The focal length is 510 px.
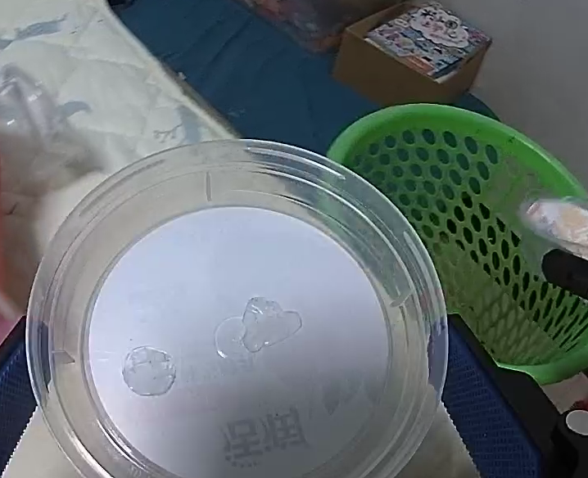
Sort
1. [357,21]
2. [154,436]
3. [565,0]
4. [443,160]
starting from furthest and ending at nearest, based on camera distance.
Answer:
[357,21]
[565,0]
[443,160]
[154,436]

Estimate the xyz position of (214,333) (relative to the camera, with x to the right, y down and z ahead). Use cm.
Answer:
(-1.6, 2.0, 10.4)

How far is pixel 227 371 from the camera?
102 mm

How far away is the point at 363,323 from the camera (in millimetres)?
110

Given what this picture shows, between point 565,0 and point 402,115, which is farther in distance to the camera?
point 565,0

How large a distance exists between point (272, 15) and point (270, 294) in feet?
3.27

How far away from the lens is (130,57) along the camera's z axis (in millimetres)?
344

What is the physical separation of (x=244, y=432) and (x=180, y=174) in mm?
59

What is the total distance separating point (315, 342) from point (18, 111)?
0.643 ft

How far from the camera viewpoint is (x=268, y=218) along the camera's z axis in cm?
11.3

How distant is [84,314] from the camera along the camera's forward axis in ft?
0.34

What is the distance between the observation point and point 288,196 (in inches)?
4.56

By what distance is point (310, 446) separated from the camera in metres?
0.10

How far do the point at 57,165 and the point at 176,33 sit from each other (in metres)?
0.78

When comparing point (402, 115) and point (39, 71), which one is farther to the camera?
point (402, 115)

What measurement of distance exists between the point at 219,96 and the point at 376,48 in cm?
28.5

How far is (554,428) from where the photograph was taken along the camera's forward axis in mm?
76

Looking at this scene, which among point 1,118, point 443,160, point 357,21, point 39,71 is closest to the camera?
point 1,118

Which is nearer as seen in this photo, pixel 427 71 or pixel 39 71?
pixel 39 71

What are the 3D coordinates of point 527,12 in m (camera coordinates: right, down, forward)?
(0.468, -0.420, 0.834)

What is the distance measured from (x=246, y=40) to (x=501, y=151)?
65.1 cm

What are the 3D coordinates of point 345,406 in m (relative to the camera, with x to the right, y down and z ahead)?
(0.011, 0.036, 0.104)

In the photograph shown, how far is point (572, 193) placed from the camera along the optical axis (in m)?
0.41
